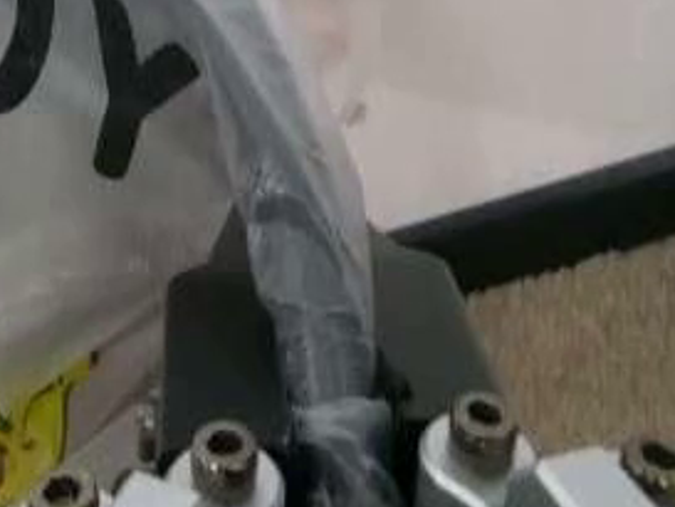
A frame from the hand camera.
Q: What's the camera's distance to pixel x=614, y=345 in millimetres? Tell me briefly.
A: 485mm or so.
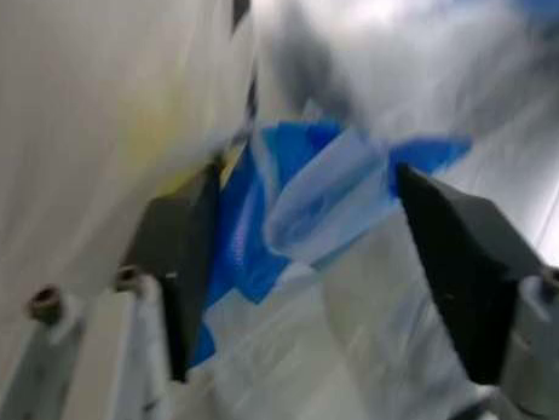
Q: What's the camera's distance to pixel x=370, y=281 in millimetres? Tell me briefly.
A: 232mm or so.
